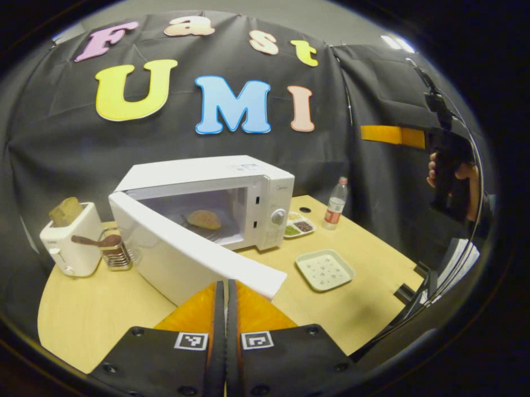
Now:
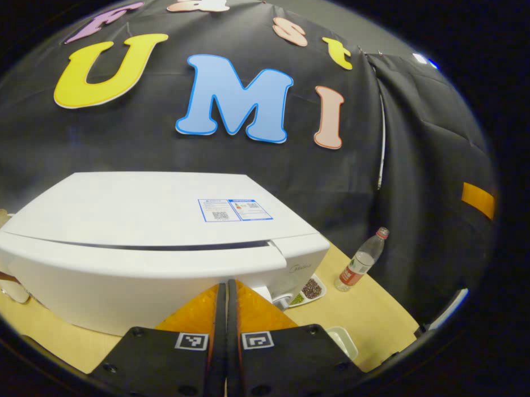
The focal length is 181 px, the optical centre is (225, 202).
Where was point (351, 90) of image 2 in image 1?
[317, 83]
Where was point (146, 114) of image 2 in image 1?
[175, 122]
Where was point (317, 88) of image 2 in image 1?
[289, 87]
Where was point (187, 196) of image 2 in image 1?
[221, 165]
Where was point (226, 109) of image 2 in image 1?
[227, 114]
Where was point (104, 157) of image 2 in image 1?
[149, 153]
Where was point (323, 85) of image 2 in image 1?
[294, 84]
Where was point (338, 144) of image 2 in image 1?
[311, 127]
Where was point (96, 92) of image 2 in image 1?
[136, 108]
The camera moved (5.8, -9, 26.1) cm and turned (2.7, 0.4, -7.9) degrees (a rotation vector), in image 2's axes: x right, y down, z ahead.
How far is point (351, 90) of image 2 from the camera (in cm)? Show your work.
Same point in image 1: (317, 83)
Lens distortion: too large to triangulate
Depth ~ 53.5 cm
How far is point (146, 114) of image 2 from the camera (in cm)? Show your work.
Same point in image 1: (175, 122)
Lens distortion: too large to triangulate
Depth ~ 40.8 cm
